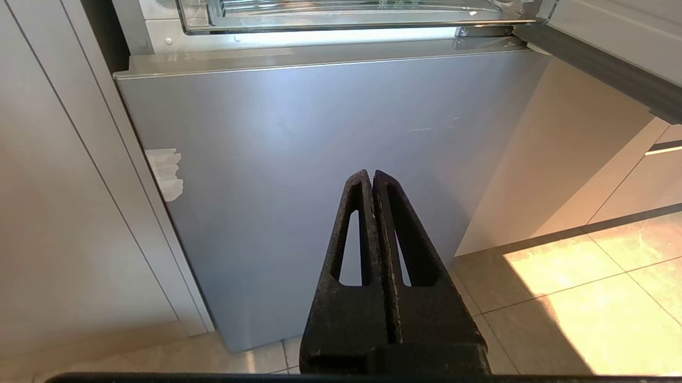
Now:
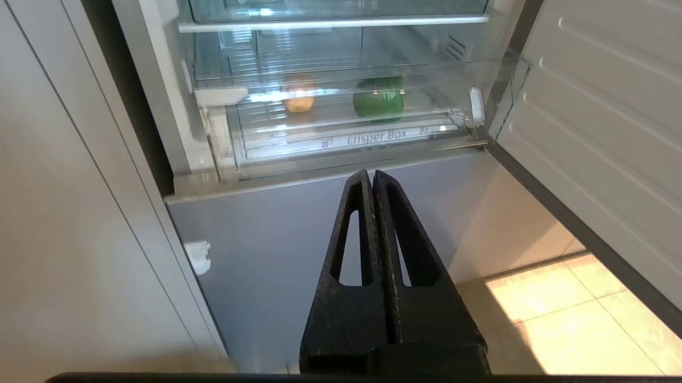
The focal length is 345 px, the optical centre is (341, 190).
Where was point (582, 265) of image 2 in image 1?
[608, 238]
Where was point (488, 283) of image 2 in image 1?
[505, 254]
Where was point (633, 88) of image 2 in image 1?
out of view
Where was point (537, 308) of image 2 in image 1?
[561, 281]
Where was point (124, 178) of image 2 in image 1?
[68, 62]
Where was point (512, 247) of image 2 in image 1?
[537, 207]
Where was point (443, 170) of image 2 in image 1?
[475, 70]
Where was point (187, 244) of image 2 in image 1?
[150, 152]
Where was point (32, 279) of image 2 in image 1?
out of view
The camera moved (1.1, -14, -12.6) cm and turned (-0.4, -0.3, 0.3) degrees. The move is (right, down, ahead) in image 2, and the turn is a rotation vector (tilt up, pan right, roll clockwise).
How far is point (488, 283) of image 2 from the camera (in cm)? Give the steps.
In image 1: (505, 254)
Lens distortion: small
With the camera's turn undone = (505, 254) rotated by (0.4, 0.3, -0.3) degrees = (507, 251)
Parallax in y = 251 - 283 = -32 px
Pixels from centre = 251 - 190 = 61 px
Depth = (focal length * move down - pixels from centre * move ahead) / parallax = (345 * (-14) - 61 * (-12.6)) / (-32) = (-4830 - (-768.6)) / (-32) = -4061.4 / (-32) = 126.9 cm
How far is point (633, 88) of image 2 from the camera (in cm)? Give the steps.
In image 1: out of view, so can't triangulate
Depth ≈ 35.3 cm
